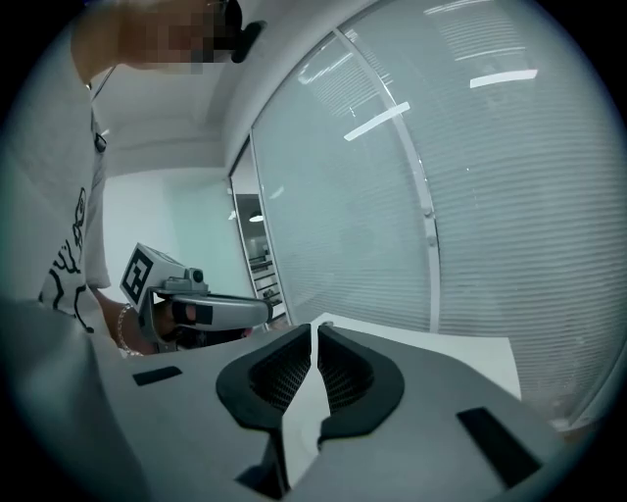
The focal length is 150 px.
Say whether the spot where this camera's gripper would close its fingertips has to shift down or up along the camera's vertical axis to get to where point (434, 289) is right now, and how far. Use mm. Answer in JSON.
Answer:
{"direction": "down", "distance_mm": 100}

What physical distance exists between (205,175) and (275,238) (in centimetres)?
179.8

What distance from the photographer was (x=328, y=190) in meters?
0.754

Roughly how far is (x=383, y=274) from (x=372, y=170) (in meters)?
0.459

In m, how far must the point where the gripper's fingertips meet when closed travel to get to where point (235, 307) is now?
0.078

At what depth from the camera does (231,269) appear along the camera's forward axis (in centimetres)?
192.0

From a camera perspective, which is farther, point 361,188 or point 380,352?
point 361,188

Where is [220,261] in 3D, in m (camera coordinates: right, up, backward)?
(-1.293, -0.169, -1.847)

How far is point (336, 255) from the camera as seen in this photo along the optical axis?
2.636 feet

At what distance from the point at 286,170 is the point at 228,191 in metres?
1.565

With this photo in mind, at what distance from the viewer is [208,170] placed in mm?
1850

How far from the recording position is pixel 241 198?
2.248 metres

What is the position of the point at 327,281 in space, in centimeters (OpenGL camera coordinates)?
(8.1, -20.1, -89.0)

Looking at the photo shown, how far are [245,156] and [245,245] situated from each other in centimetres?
124.5

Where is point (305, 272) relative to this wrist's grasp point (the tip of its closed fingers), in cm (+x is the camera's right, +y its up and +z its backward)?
(-5.8, -10.9, -92.2)

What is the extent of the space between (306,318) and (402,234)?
0.961 m

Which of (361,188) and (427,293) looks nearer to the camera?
(427,293)

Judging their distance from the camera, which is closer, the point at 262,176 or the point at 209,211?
the point at 262,176

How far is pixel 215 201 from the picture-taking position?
1.883 meters

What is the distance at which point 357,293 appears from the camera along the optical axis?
0.749 metres

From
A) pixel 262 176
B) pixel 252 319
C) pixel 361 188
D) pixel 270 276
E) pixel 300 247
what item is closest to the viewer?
pixel 252 319

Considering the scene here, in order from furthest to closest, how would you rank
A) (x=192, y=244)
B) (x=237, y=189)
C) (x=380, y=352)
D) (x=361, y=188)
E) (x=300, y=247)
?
(x=237, y=189), (x=192, y=244), (x=300, y=247), (x=361, y=188), (x=380, y=352)

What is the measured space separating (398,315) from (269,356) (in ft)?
2.349

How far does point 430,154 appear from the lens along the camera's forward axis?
0.391m

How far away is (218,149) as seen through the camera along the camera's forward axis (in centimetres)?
197.7

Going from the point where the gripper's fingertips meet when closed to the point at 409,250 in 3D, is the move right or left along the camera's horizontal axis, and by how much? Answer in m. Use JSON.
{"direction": "right", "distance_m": 0.382}

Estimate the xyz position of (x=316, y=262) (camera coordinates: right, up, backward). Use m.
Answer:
(0.016, -0.083, -0.924)
